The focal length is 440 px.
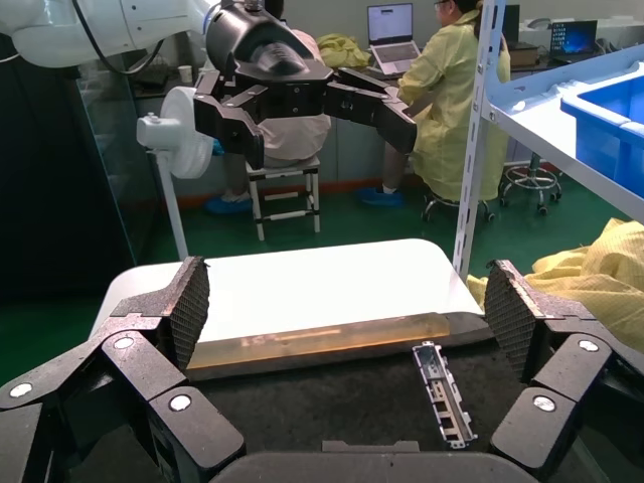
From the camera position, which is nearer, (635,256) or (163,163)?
(635,256)

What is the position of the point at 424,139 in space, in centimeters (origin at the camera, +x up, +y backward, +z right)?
(50.3, -216.7, 50.4)

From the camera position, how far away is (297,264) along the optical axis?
2.484 ft

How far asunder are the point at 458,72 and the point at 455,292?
1.60 meters

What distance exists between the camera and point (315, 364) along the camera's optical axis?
0.54 meters

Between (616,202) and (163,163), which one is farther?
(163,163)

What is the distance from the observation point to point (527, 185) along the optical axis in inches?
99.56

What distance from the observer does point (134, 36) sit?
505 mm

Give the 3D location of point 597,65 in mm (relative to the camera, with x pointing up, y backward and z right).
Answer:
(245, -607, 383)

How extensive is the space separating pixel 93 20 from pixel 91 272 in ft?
5.20

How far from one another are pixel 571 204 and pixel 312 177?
1.52 metres

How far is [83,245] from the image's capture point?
1.77m

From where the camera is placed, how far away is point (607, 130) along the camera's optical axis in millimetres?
359

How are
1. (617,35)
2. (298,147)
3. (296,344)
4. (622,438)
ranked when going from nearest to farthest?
(622,438)
(296,344)
(298,147)
(617,35)

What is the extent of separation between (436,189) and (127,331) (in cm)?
219.8

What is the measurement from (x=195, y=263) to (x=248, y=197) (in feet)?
7.82

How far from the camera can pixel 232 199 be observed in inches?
97.94

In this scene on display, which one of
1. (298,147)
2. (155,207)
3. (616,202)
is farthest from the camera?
(155,207)

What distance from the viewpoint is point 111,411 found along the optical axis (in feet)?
0.32

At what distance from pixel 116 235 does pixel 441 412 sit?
1624mm

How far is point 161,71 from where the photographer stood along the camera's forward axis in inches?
98.06

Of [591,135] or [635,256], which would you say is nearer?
[591,135]

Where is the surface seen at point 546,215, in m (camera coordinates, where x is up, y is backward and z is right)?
(0.141, -2.407, 1.241)
